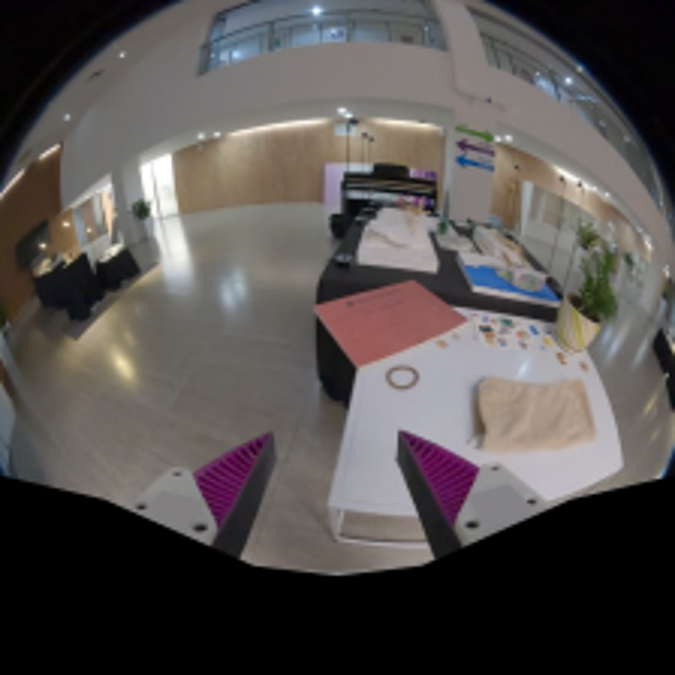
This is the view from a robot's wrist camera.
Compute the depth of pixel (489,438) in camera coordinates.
0.404 m
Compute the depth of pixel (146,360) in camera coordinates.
1.674 m
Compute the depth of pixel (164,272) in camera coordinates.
2.891 m
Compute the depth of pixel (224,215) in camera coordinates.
4.931 m
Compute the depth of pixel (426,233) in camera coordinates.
1.170 m
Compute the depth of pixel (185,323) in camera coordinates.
2.026 m
